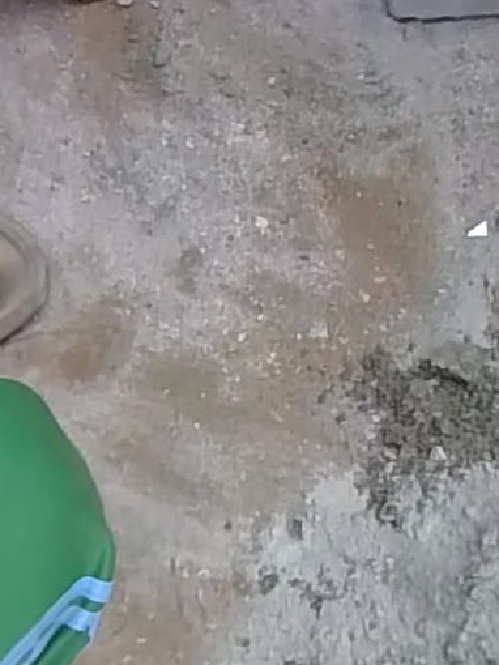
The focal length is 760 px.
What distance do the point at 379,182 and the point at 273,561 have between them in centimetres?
33.1

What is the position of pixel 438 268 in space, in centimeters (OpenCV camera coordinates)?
(16.4, -5.7, 65.8)

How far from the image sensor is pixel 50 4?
0.700 meters

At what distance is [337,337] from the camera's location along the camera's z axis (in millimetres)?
637

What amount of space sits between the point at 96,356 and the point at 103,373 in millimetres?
15

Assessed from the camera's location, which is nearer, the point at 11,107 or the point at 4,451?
the point at 4,451

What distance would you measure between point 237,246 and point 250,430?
15.6 cm

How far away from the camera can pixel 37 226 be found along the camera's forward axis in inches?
25.18

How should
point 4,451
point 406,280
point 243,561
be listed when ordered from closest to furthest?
1. point 4,451
2. point 243,561
3. point 406,280

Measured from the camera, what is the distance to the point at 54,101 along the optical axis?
67.8 cm

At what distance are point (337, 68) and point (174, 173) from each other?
0.614ft

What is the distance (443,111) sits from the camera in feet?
2.297

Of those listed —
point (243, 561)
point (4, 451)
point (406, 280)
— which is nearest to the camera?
point (4, 451)

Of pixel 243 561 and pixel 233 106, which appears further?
pixel 233 106

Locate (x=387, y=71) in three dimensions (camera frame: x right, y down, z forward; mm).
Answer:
(131, -249, 703)

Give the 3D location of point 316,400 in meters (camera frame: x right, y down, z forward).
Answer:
(0.054, 0.053, 0.622)

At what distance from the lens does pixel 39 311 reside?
2.034ft

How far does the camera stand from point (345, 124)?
0.688 m

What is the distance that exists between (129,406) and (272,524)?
14.3cm

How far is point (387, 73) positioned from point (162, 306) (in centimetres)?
31.0

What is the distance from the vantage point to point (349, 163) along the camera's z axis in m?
0.679

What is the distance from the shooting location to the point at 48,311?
2.046ft

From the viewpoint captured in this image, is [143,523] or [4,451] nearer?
[4,451]
